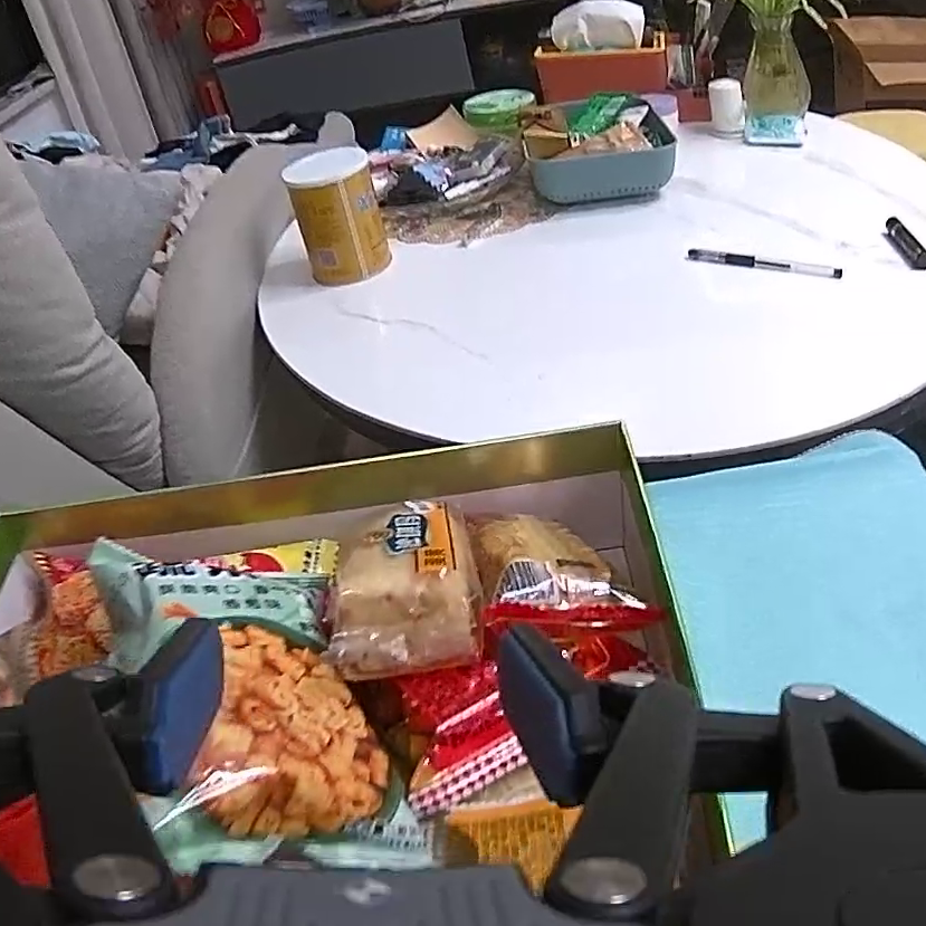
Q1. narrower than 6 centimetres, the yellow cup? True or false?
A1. false

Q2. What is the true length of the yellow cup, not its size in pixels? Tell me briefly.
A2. Looks like 13.3 centimetres.

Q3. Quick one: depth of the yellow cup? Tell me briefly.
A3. It's roughly 74.9 centimetres from the lens.

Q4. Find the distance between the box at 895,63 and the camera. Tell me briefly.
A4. About 154.6 centimetres from the camera.

